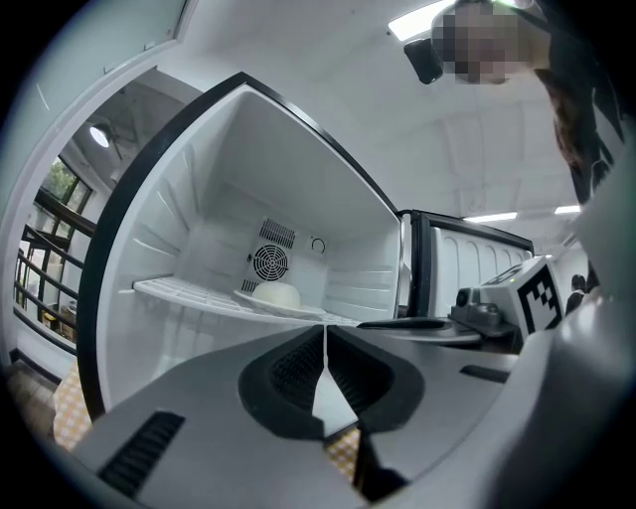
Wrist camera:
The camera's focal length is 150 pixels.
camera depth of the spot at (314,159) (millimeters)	206
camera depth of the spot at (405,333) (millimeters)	100
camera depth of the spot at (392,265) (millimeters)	294
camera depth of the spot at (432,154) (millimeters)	2035
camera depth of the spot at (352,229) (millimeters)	375
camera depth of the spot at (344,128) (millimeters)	1865
